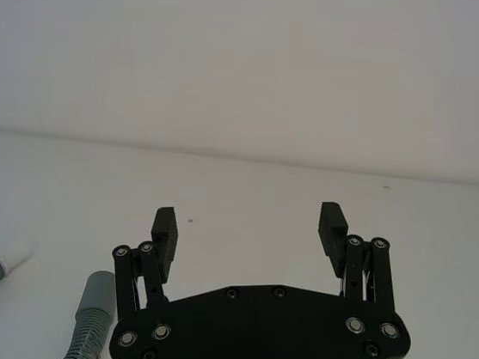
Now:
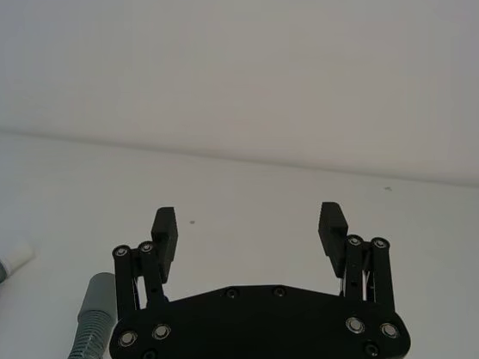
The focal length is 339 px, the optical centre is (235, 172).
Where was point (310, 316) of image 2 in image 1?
on the gripper
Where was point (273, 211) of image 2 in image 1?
[272, 211]
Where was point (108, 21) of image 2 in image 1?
[108, 19]
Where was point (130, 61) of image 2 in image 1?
[129, 60]
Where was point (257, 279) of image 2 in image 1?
[256, 278]
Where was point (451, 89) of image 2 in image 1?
[450, 89]
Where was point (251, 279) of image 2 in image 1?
[250, 278]
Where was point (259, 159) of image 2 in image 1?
[258, 159]
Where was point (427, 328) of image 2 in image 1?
[428, 327]
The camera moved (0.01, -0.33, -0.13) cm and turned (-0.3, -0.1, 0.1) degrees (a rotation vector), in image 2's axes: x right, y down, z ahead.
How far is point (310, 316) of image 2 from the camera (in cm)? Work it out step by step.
Match in image 1: it moves with the camera, so can't triangulate
Depth by eye ≈ 10.7 cm
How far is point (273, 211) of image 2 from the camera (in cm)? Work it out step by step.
Match in image 1: (272, 211)
Lens distortion: small
Without the rotation = (272, 211) rotated by (0.3, 0.1, -0.1) degrees = (273, 209)
Disparity in y = 209 - 211 = -2 px, too small to triangulate
Depth by eye ≈ 40.1 cm
